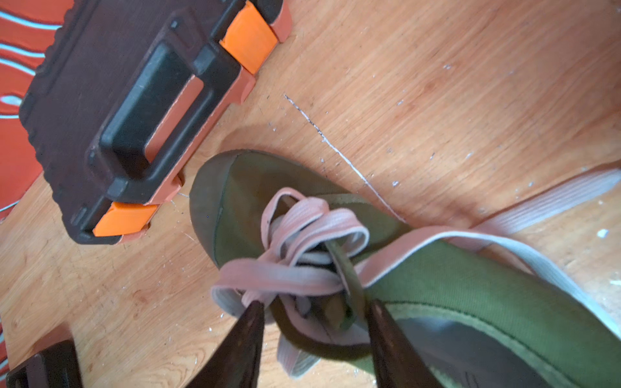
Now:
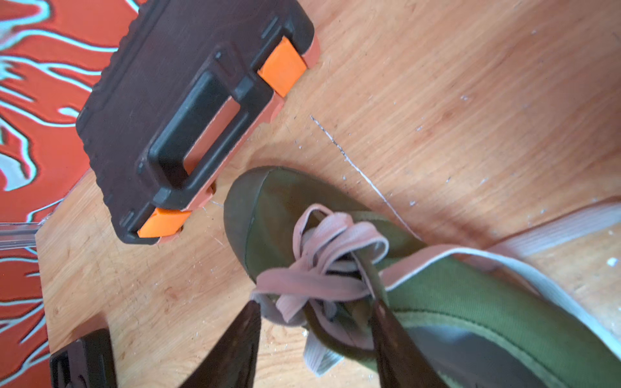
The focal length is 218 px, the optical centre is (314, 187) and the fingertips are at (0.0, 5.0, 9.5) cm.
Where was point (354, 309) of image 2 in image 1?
[328, 304]
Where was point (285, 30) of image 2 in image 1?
out of view
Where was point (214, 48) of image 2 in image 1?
[169, 17]
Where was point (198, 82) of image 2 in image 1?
[153, 56]
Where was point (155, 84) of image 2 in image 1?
[105, 62]
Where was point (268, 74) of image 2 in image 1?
[232, 45]
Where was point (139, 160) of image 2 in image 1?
[90, 149]
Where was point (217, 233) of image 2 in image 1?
[187, 228]
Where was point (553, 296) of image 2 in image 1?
[548, 274]
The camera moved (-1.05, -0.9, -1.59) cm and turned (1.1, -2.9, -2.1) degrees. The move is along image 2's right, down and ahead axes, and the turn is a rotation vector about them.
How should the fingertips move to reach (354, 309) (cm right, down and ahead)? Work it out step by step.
Same point in image 1: (328, 304)
Lens distortion: small
Corrected for the turn = (328, 304) rotated by (-1.1, 2.9, 2.1) degrees = (335, 311)
Shift in x = 335 - 354 = -19 px
Pixels from centre = 335 - 314 = 21 px
Depth = (focal length · move right - pixels from centre · move ahead) / shift = (218 · (-1.05) - 21 · (-1.59)) / (-19) = (-228.9 - (-33.39)) / (-19) = -195.51 / (-19) = 10.3 cm
Right of the camera ≈ 1.9 cm
Down from the camera ≈ 5.4 cm
Offset = (right, down, depth) - fingertips = (1.9, 5.4, 10.3) - (0.0, 5.0, 9.5) = (1.9, 0.4, 0.8) cm
Between the fingers? maybe
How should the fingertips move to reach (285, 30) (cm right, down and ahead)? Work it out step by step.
Same point in image 1: out of view, so can't triangulate
Depth ≈ 16.8 cm
Right of the camera ≈ -2.3 cm
Down from the camera ≈ -11.4 cm
Offset = (right, down, depth) - fingertips = (-2.3, -11.4, 16.8) - (0.0, 5.0, 9.5) = (-2.3, -16.4, 7.3) cm
Between the fingers? no
